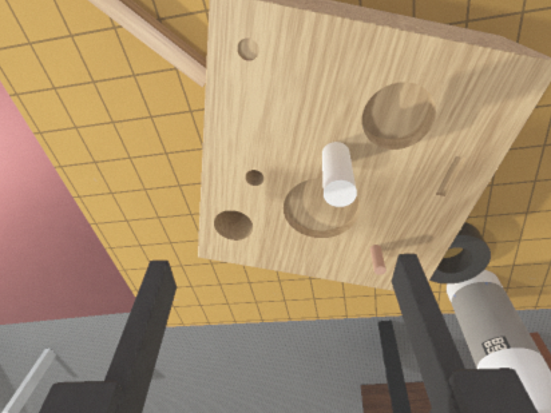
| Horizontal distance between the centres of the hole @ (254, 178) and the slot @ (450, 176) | 11.6cm |
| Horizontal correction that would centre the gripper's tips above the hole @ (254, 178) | 2.4cm |
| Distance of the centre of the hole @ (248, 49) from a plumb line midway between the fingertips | 7.7cm |
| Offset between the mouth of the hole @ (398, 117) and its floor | 1.3cm |
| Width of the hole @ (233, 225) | 2.7cm |
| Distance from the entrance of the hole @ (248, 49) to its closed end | 0.3cm |
